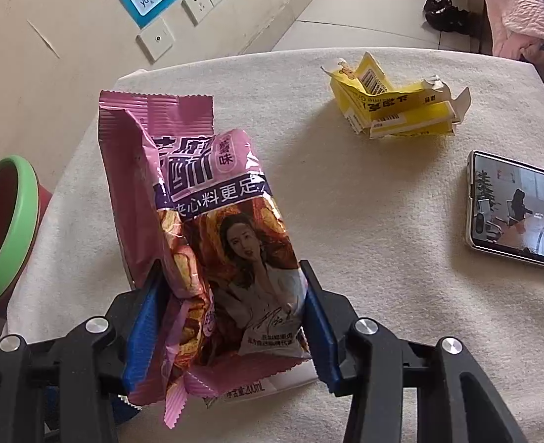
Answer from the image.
Operator: How far does the pink snack bag at pixel (200, 226) sit from the crushed yellow box at pixel (393, 102) in centimetres?
Robot: Around 16.0 centimeters, point to point.
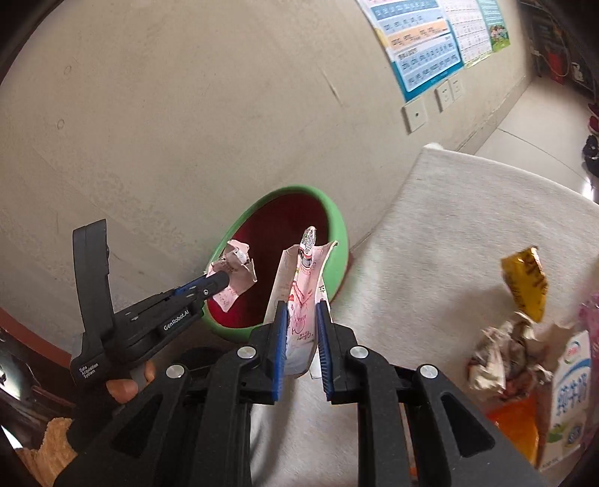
Operator: How far does the white cloth at pixel (467, 224) sit from point (480, 279) in centimetres?
Robot: Around 6.7 centimeters, point to point.
